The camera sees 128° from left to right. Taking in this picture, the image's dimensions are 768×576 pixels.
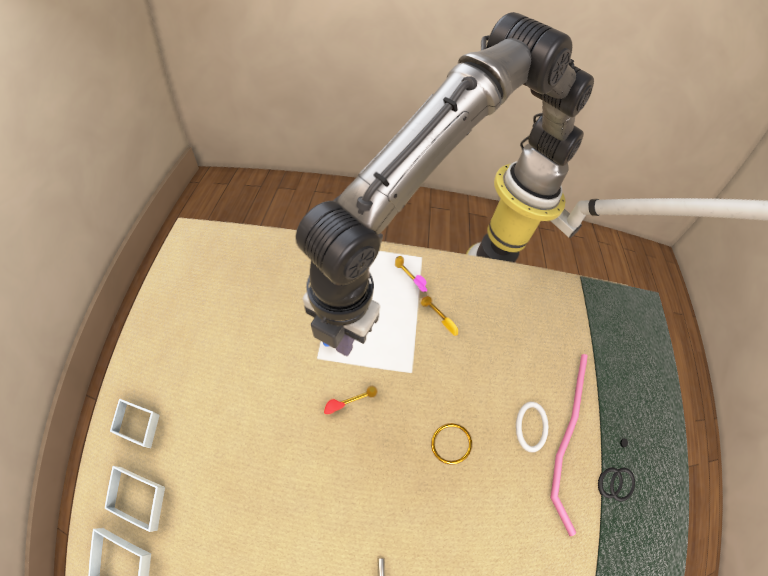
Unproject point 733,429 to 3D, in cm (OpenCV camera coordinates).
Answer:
(200.4, 81.1, 111.7)

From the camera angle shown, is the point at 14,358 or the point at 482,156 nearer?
the point at 14,358

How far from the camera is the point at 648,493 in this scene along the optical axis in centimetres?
49.5

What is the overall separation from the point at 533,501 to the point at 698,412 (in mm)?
1751

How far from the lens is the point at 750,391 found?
1065mm

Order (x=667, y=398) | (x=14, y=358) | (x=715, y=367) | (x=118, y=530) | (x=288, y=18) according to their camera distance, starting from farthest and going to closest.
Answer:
(x=715, y=367)
(x=288, y=18)
(x=14, y=358)
(x=667, y=398)
(x=118, y=530)

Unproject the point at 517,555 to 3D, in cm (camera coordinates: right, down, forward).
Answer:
(23.7, 47.6, 45.1)

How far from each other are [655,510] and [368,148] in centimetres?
191.9

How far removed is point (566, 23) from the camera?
100.2 centimetres

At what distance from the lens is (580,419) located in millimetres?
592

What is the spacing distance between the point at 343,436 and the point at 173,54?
1.935 meters

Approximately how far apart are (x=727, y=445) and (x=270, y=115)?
322.2cm

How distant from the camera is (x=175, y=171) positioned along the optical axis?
5.558 ft

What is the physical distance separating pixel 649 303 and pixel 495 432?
1.969 feet

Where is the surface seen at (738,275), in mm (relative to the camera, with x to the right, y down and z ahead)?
(2134, -75, 1284)

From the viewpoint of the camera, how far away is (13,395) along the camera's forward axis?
2.360 ft

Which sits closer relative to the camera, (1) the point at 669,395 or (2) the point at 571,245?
(1) the point at 669,395

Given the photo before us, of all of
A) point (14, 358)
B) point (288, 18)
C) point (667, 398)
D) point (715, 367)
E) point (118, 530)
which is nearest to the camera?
point (118, 530)

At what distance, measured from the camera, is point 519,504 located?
0.503m

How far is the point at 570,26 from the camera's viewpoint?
100.8cm

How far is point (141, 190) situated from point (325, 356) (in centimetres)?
158.2

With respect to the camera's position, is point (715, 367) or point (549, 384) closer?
point (549, 384)

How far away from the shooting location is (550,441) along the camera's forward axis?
568 mm
